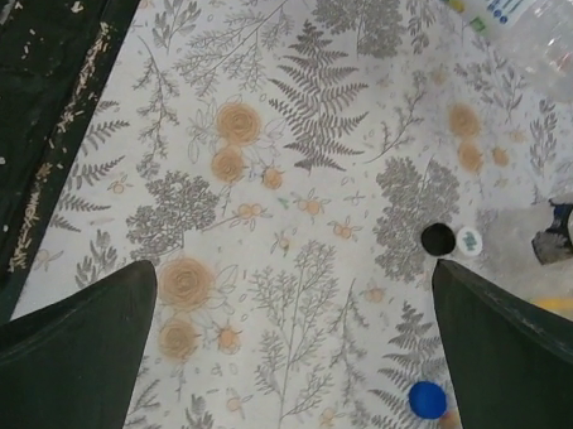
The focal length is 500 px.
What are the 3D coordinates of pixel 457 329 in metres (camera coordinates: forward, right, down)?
(0.126, 0.044, 0.029)

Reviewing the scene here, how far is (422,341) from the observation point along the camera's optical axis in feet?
1.415

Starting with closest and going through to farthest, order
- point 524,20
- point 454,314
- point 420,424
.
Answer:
point 454,314
point 524,20
point 420,424

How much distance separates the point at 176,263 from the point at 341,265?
13.9 cm

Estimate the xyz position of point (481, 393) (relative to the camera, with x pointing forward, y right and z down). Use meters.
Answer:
(0.109, 0.044, 0.040)

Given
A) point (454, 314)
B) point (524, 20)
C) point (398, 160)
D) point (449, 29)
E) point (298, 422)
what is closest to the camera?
point (454, 314)

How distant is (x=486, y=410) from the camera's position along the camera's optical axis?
0.107m

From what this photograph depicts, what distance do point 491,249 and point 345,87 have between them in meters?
0.212

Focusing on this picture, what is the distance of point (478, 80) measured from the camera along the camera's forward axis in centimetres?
53.2

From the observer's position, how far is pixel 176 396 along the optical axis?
14.33 inches

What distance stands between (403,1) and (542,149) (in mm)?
221

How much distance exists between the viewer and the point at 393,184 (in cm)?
46.5

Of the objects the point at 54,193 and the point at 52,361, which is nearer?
the point at 52,361

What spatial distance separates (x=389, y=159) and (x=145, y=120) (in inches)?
8.82

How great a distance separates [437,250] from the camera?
454 millimetres

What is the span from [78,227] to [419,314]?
29.2 cm

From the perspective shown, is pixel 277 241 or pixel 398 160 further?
pixel 398 160

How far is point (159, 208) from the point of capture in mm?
396

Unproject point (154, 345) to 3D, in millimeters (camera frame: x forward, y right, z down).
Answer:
(369, -97, 96)

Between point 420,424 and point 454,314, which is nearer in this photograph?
point 454,314

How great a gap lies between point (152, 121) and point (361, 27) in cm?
23.9

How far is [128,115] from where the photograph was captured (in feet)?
1.343

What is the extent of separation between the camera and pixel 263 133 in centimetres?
43.9
